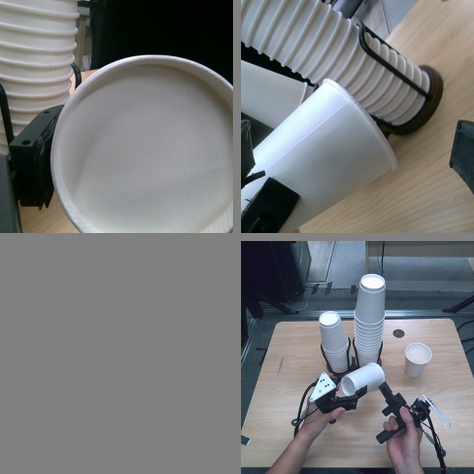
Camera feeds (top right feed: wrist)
(1) Depth of the cup at (332, 146) from the viewer? Report lengths in cm.
Solution: Around 13.0 cm.
(2) Depth-wise, pixel (327, 187) or pixel (366, 16): which comes first?
Solution: Pixel (327, 187).
(3) From the camera's point of view, is pixel (279, 59) more than 10 cm away?
Solution: Yep.
(4) What's the camera depth reading for pixel (293, 27)? Report lengths in cm.
Solution: Around 19.9 cm.
